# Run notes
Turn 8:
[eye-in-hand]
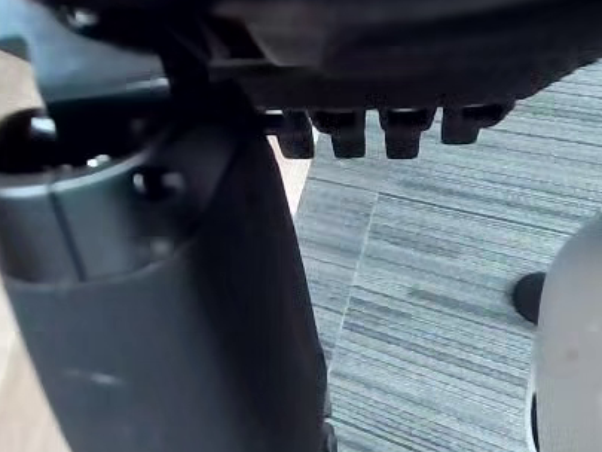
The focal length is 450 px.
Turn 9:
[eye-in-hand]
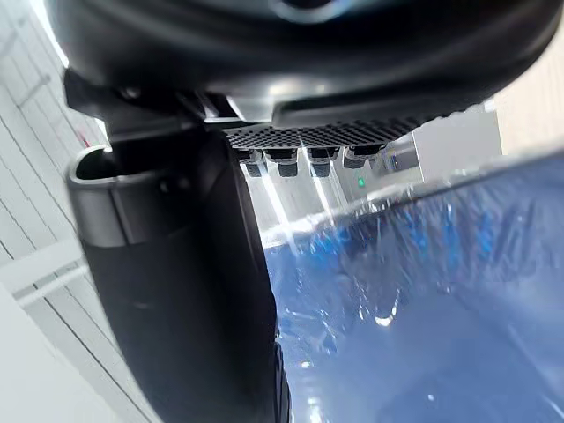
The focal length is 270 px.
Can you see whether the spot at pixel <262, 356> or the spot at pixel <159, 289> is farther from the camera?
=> That's the spot at pixel <262, 356>.
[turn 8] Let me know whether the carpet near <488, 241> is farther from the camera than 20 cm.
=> yes
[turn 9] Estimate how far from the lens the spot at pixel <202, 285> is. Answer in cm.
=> The spot at pixel <202, 285> sits about 5.4 cm away.
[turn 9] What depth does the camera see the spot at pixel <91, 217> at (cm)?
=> About 4.9 cm from the camera.
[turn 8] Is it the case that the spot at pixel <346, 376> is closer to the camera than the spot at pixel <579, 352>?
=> no
